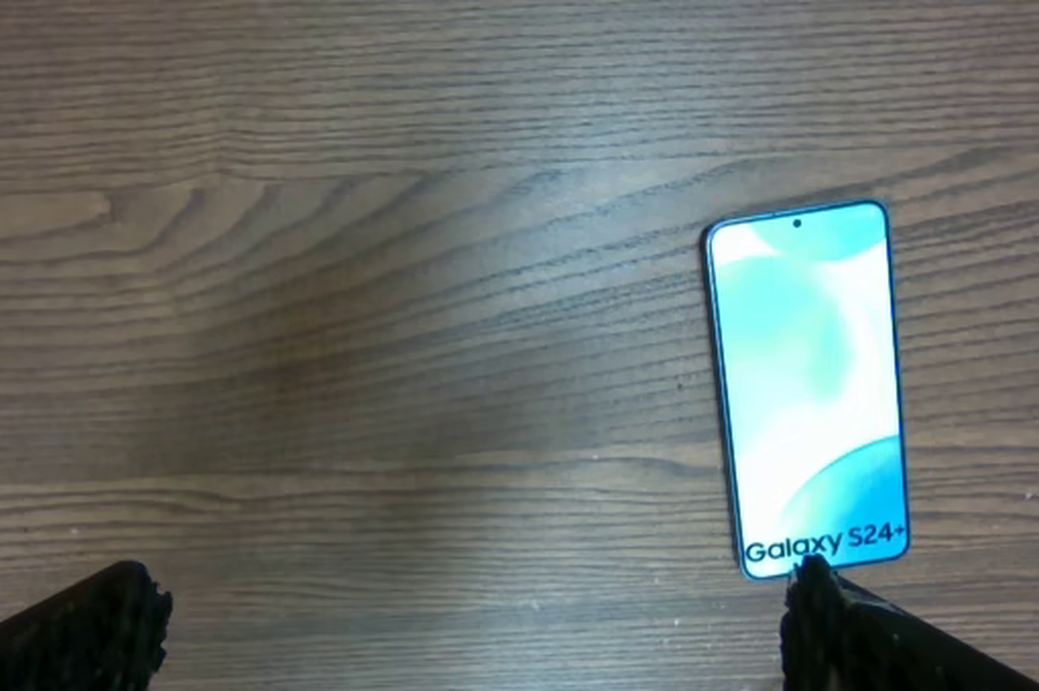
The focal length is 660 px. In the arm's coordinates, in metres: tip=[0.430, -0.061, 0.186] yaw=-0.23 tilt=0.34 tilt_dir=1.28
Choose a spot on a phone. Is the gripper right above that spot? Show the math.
Phone: at (798, 263)
Where the gripper would land: (469, 393)
Error right in the picture ≈ 0.135 m
Error up in the picture ≈ 0.056 m
Picture right, in the arm's axes = (cos(yaw), sin(yaw)) = (cos(-0.23), sin(-0.23)) = (0.974, -0.228)
Picture up, in the arm's axes = (-sin(yaw), cos(yaw)) = (0.228, 0.974)
Move = error right × picture right + error up × picture up = 0.135 × (0.974, -0.228) + 0.056 × (0.228, 0.974) = (0.144, 0.024) m
New position = tip + move = (0.430, -0.061) + (0.144, 0.024) = (0.574, -0.037) m
Distance to move = √(0.144² + 0.024²) = 0.146 m
Lined up (within 0.02 m)? 0.146 ≥ 0.02, so no
